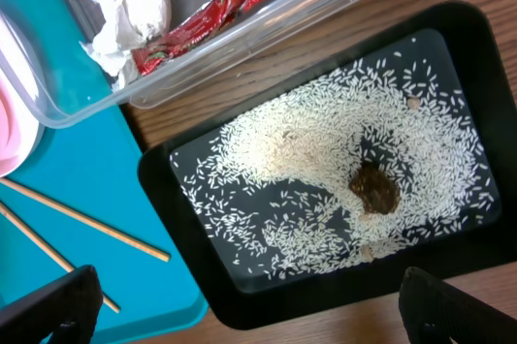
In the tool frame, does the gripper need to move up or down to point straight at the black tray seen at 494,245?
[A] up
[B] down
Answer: B
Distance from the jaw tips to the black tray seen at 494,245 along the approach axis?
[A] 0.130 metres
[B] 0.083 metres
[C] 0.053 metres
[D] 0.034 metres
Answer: A
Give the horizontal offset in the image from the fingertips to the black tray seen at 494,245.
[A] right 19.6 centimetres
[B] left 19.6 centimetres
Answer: A
